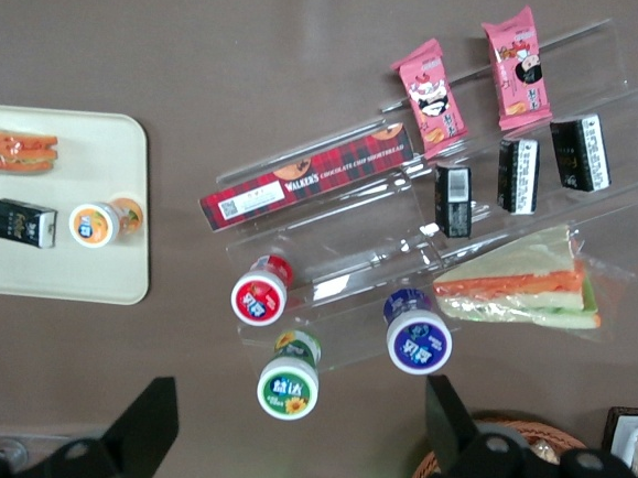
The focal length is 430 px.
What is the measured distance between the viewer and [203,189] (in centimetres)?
58.2

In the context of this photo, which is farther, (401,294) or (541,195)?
(541,195)

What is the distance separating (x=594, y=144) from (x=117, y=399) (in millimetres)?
720

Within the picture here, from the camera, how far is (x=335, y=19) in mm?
524

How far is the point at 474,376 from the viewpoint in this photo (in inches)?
24.14

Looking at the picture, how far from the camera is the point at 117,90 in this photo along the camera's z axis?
0.56 m

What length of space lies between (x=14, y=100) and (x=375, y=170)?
497mm

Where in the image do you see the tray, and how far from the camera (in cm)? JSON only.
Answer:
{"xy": [97, 180], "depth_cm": 58.8}

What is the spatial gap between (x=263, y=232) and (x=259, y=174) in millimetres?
79

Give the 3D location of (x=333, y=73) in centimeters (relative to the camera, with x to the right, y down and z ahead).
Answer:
(1.8, -21.2, 53.8)

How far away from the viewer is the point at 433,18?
51.5 centimetres

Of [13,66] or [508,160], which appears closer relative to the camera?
[508,160]

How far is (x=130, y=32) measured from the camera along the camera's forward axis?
0.55 meters

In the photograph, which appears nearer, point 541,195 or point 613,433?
point 541,195

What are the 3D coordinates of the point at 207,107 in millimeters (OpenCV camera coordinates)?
(-146, -173, 558)

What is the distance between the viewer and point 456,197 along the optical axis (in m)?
0.42

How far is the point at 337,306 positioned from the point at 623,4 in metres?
0.52

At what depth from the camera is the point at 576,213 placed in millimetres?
552
